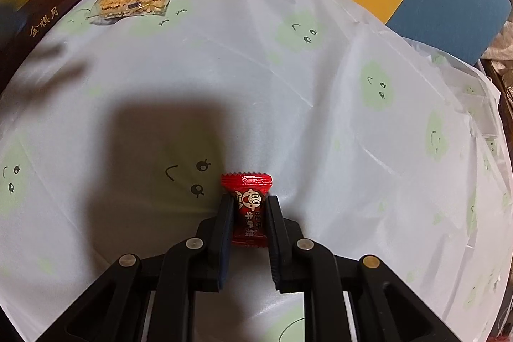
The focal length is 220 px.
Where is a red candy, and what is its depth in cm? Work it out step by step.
Location: (250, 188)
Edges: (243, 246), (246, 173)
Size in the image = √((246 - 243)² + (246 - 173)²) = 73 px
Actual size ≈ 4.0 cm
Distance from the camera = focal length × actual size / size in the image = 220 × 4.0 / 73 = 12.1 cm
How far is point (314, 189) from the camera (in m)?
0.13
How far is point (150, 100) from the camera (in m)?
0.13
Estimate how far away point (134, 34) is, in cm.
15.2
